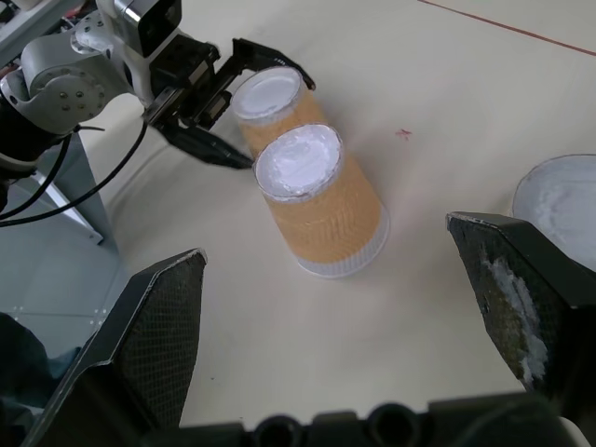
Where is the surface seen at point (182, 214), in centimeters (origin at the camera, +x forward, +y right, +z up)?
(33.3, -10.0, 0.7)

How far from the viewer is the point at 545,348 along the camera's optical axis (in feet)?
0.208

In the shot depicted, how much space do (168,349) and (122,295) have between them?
1.4 cm

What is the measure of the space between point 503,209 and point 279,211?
0.495 ft

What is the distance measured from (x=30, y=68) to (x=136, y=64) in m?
0.086

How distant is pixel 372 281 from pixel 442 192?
85 millimetres

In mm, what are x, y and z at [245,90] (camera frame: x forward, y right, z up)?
(259, -34, 93)

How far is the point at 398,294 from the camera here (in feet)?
0.777

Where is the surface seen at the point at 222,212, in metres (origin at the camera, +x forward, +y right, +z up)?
(0.318, -0.062, 0.009)

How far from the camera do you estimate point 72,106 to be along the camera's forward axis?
29.3 cm

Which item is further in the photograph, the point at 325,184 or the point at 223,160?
the point at 223,160

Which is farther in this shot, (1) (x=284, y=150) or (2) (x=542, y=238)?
(1) (x=284, y=150)

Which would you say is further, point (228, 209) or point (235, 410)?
point (228, 209)

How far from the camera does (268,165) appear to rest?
21.6cm

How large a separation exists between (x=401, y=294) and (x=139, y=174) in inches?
11.51

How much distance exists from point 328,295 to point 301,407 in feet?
0.234

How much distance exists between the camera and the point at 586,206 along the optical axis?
177 millimetres

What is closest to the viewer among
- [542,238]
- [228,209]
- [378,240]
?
[542,238]

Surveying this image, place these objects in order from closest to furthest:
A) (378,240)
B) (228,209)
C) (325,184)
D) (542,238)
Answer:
(542,238) < (325,184) < (378,240) < (228,209)

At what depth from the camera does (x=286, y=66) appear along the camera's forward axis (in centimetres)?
26.8

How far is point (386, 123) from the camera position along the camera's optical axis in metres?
0.315

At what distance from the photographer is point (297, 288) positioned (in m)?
0.260

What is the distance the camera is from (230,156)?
0.275 m
